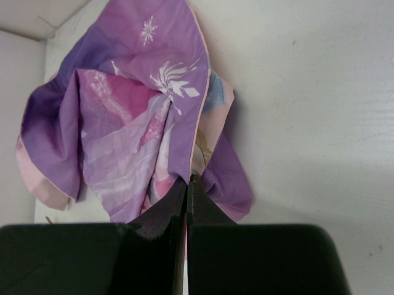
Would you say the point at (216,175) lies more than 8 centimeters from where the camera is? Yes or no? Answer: Yes.
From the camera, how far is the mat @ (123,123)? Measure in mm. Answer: ~292 millimeters.
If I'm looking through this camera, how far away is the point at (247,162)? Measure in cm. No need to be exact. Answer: ~18 centimeters.
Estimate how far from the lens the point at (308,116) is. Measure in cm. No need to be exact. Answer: ~15 centimeters.
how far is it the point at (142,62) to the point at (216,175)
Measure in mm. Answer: ~157 millimeters.
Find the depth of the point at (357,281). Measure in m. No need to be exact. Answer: ~0.13 meters.
